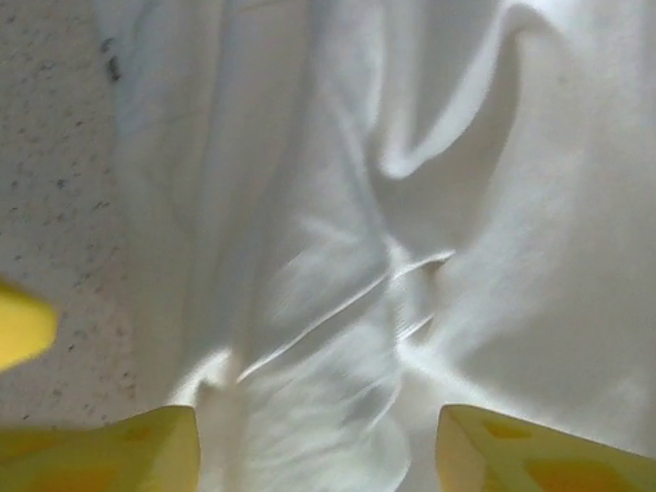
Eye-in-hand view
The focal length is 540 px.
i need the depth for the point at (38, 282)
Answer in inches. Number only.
9.4
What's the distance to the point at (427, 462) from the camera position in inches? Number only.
6.8
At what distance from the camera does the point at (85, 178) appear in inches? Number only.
9.4
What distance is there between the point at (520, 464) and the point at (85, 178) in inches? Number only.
8.7
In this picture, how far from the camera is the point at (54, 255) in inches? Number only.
9.4
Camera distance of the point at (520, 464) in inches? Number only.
2.8
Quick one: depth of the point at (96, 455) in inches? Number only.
2.9
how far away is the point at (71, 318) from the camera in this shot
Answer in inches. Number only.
9.1
